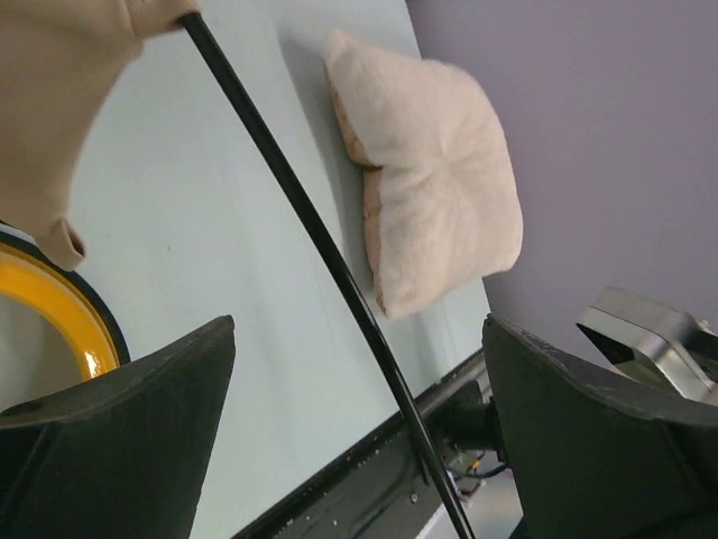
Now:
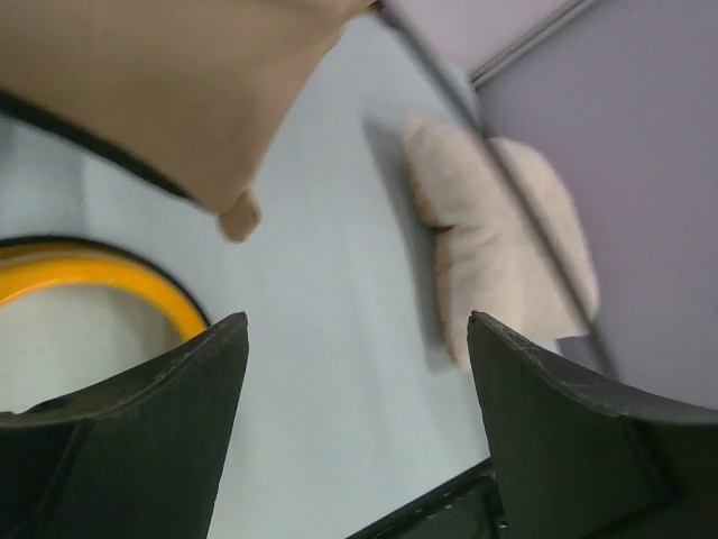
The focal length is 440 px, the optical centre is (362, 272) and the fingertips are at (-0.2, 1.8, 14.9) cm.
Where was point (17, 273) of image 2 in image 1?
out of view
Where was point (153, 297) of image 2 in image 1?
[19, 293]
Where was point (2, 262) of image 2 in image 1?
out of view
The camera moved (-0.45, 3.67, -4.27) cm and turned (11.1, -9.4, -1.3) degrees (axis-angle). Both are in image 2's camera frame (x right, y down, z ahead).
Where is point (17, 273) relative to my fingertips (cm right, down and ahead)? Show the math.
Match in image 1: out of view, so can't triangulate
Depth ≈ 25.3 cm
Right of the camera ≈ -20.2 cm
Down from the camera ≈ 0.0 cm
From the fingertips = (right, down, depth) - fingertips = (-20.2, 0.0, 25.3) - (-0.2, 1.8, 14.9) = (-20.0, -1.8, 10.4) cm
Between the fingers? no
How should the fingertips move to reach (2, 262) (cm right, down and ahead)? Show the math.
Match in image 1: out of view, so can't triangulate
Depth ≈ 26.0 cm
Right of the camera ≈ -21.6 cm
Down from the camera ≈ -0.6 cm
From the fingertips = (right, down, depth) - fingertips = (-21.6, -0.6, 26.0) - (-0.2, 1.8, 14.9) = (-21.4, -2.4, 11.1) cm
Between the fingers? no
